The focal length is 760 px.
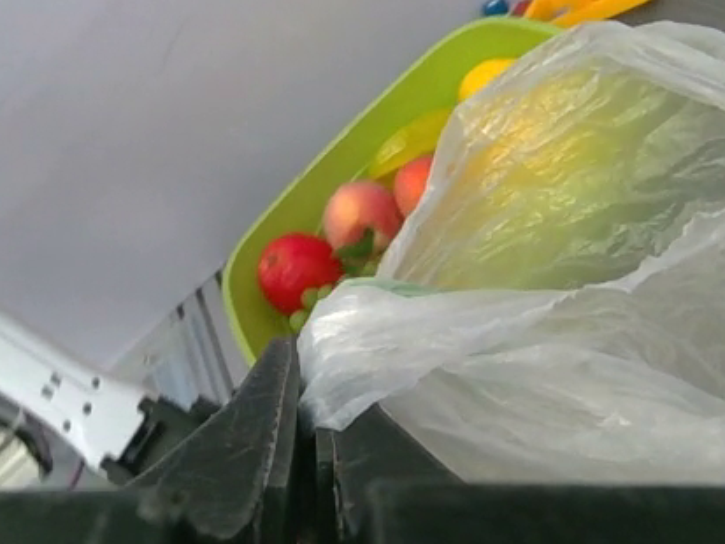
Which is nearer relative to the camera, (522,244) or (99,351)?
(522,244)

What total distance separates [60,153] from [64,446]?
34.1 cm

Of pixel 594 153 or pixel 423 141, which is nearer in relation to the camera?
pixel 594 153

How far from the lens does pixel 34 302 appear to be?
789mm

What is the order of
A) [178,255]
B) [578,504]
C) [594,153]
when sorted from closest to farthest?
1. [578,504]
2. [594,153]
3. [178,255]

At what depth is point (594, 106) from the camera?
0.183 meters

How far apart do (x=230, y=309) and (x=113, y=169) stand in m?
0.205

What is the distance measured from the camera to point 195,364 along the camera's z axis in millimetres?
778

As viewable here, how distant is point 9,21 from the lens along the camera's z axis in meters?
0.632

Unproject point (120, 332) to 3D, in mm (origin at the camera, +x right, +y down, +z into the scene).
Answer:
(-280, 70, 862)

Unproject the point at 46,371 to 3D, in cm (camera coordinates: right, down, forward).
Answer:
(-21.6, 6.8, 50.7)

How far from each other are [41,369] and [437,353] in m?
0.452

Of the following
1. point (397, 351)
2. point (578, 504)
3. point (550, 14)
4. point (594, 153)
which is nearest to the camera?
point (578, 504)

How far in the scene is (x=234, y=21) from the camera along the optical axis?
27.67 inches

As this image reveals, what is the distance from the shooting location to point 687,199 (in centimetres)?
17.9

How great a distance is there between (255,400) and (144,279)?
749 mm

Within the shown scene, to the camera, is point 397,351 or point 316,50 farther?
point 316,50

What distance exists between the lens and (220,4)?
0.689m

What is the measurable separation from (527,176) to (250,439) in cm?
12.1

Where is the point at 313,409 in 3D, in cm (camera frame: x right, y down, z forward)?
(-0.7, 1.9, 10.6)

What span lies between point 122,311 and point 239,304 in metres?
0.231

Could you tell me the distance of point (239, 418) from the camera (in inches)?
3.94

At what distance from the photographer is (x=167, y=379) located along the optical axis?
31.36 inches
